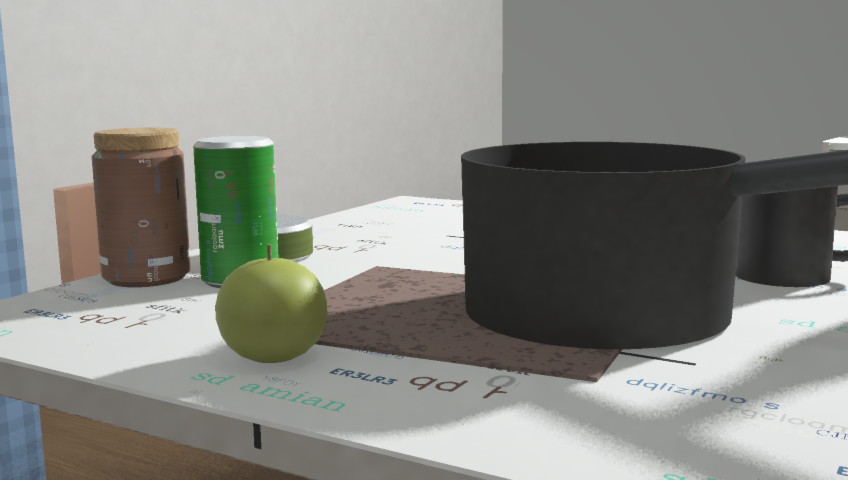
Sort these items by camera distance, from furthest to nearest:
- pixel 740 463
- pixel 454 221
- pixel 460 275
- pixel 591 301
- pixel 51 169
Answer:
pixel 51 169
pixel 454 221
pixel 460 275
pixel 591 301
pixel 740 463

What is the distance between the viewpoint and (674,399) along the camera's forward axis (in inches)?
20.83

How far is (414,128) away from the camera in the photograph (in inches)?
210.74

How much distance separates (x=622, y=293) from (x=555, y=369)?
70mm

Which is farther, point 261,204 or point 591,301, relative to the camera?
point 261,204

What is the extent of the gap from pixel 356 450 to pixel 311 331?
12.4 centimetres

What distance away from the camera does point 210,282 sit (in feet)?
2.58

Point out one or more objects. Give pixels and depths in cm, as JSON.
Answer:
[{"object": "pot", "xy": [613, 237], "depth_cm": 59.2}]

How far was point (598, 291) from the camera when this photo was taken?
0.60 meters

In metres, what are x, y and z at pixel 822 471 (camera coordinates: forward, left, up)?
(0.438, -0.185, -0.107)

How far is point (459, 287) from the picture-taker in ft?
2.53

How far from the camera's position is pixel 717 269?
24.55 inches

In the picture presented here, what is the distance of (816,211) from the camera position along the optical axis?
0.76m

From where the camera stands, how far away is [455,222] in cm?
107.5

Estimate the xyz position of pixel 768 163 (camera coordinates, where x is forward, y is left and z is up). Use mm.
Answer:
(607, -222, 49)

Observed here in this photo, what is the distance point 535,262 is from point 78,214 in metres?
2.75

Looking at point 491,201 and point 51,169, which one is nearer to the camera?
point 491,201

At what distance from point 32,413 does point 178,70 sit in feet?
8.14
